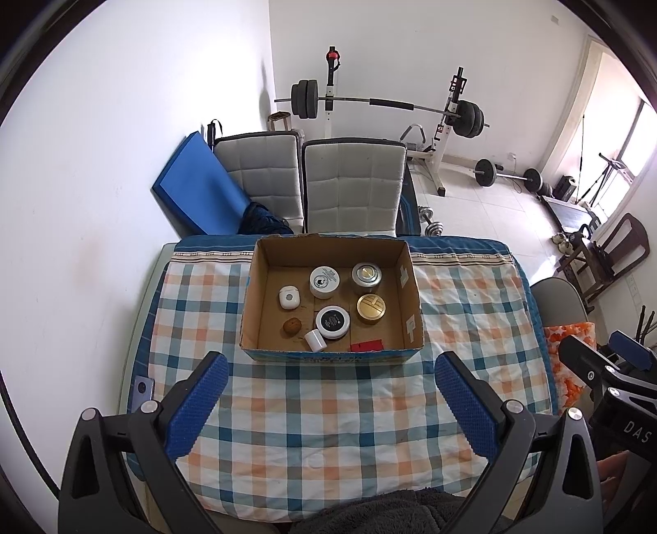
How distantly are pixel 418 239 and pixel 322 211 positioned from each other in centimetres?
47.3

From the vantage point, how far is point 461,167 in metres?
2.240

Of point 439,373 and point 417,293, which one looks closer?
point 439,373

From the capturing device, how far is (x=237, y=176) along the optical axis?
3.233 ft

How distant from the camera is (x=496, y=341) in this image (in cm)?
52.4

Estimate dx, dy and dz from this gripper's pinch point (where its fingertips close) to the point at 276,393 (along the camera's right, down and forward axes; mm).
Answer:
(-106, 198, 340)

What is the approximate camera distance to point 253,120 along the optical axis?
1392 mm

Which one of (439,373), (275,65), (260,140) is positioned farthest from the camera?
(275,65)

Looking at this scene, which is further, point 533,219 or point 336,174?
point 533,219

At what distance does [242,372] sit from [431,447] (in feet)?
1.409

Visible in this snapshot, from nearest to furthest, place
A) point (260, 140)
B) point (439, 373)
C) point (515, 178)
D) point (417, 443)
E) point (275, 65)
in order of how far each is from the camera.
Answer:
point (439, 373)
point (417, 443)
point (260, 140)
point (275, 65)
point (515, 178)

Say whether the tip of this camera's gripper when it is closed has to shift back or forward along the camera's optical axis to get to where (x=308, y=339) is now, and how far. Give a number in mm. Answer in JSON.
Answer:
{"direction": "forward", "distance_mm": 376}

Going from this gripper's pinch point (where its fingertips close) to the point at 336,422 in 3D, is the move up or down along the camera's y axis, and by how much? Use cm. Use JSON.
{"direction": "down", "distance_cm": 24.8}

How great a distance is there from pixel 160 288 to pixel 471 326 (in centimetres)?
82.7

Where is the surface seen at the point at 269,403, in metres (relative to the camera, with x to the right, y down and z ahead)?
(-0.122, 0.252, 0.458)

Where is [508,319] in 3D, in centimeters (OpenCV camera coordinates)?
(48.7, 10.8, 55.2)

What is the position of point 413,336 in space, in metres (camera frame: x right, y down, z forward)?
(0.169, 0.114, 0.475)

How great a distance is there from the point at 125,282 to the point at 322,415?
610 millimetres

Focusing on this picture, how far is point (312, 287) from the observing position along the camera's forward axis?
0.559m

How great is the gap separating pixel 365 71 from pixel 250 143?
141.2cm

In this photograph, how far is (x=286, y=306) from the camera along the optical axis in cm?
55.2

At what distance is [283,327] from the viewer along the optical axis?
0.522 meters

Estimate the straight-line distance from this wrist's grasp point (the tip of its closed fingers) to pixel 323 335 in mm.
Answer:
399

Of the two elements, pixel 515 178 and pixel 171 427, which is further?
pixel 515 178

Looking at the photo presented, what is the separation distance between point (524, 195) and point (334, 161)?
254.5 cm

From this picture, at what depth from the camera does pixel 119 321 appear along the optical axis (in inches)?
19.52

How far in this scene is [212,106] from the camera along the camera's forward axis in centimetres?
83.8
